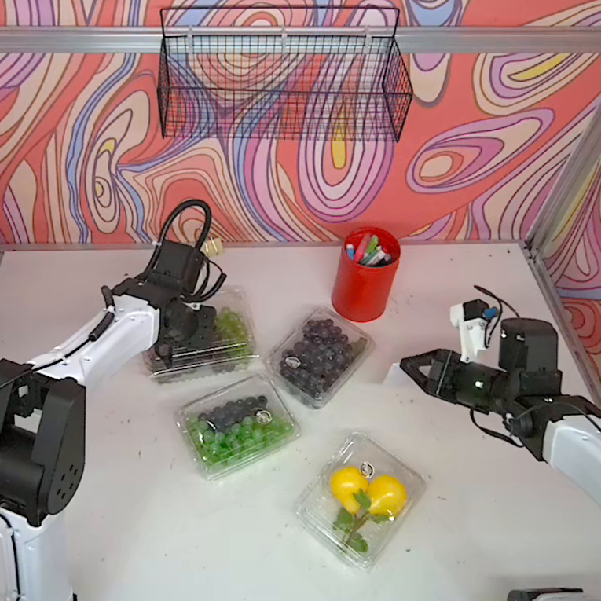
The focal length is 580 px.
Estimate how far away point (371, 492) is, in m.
0.84
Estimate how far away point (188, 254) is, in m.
0.78
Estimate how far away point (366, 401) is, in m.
0.99
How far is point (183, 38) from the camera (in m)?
0.89
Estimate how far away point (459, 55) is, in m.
0.95
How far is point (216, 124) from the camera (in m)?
1.06
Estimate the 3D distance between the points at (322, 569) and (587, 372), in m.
0.64
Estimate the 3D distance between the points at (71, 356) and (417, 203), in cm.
86.3
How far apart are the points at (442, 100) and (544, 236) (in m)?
0.42
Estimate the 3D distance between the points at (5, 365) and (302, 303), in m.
0.68
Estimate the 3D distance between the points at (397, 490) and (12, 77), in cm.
90.8
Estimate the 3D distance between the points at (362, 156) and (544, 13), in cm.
36.0
